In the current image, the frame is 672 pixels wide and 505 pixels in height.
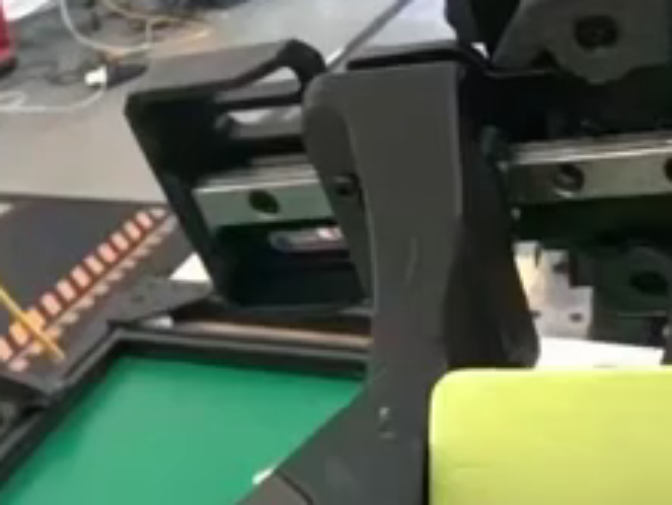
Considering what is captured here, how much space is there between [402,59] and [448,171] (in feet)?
0.095

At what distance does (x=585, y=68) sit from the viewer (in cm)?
16.6

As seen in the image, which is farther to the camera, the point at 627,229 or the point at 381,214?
the point at 627,229

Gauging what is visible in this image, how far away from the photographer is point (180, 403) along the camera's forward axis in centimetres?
68.4

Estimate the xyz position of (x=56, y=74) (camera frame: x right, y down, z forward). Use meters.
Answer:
(-1.074, -0.701, 4.097)

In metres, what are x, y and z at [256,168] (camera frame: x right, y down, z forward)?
(-0.015, -0.017, 0.200)

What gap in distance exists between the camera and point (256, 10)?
4440 mm

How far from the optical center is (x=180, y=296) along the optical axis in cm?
76.7

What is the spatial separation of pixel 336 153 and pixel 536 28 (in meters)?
0.041

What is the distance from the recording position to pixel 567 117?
0.172 metres

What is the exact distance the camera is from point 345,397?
0.664m

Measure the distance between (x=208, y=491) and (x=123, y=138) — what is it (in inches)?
115.75

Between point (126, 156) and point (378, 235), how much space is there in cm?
323.4

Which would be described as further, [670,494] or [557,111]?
[557,111]

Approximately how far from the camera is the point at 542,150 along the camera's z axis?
17.3 centimetres

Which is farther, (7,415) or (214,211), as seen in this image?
(7,415)

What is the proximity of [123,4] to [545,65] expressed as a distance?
179.15 inches

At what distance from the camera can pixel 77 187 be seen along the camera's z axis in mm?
3127

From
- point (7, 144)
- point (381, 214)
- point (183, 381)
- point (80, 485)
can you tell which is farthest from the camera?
point (7, 144)

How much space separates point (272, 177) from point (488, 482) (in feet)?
0.404

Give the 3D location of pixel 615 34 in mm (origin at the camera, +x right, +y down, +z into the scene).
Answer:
(48, -37, 163)

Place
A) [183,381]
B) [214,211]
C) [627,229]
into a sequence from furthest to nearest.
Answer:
[183,381], [214,211], [627,229]

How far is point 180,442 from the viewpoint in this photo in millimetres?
648
